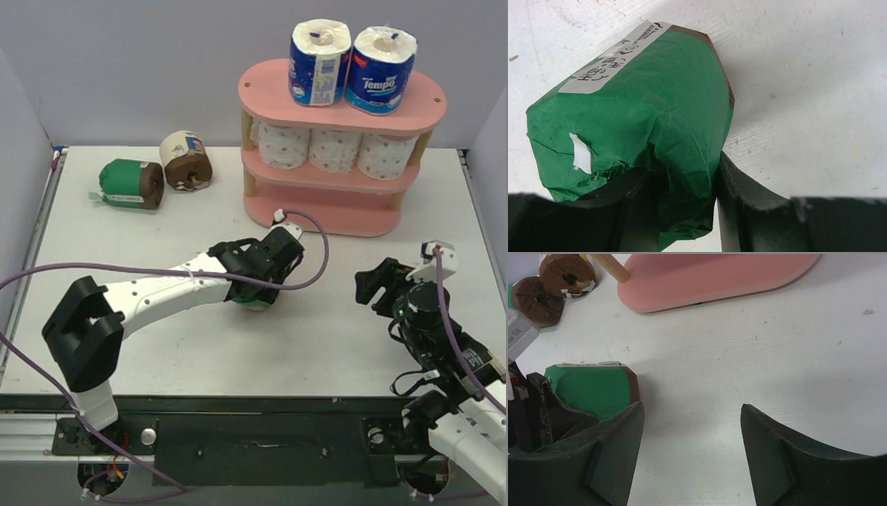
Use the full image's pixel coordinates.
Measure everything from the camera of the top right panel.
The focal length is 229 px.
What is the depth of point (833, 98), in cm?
21.9
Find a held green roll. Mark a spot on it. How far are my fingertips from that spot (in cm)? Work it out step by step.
Where the fingertips would meet: at (690, 154), depth ≈ 14.9 cm
Held green roll: at (650, 99), depth ≈ 9.7 cm
Forward = object depth − fingertip depth = 9.7 − 14.9 = -5.2 cm
Right of the fingertips ≈ -1.5 cm
Down from the fingertips ≈ -2.9 cm
Total distance = √(forward² + right² + down²) = √((-5.2)² + (-1.5)² + (-2.9)²) = 6.1 cm
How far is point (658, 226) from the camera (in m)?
0.117
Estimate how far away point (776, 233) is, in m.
0.042
